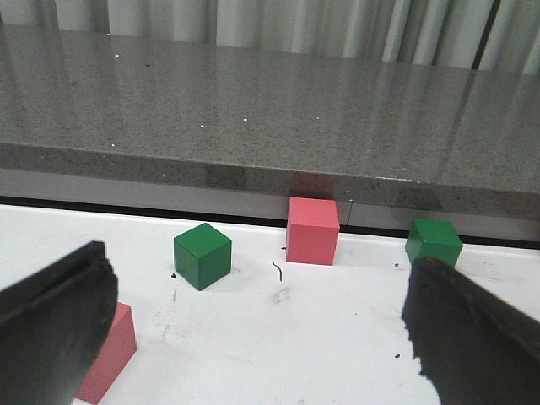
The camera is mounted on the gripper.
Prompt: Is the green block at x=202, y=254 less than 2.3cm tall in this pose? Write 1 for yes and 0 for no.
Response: 0

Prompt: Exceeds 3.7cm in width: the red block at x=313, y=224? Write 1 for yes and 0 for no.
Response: 1

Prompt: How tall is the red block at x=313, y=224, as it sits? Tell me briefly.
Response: It stands 6.0cm high.

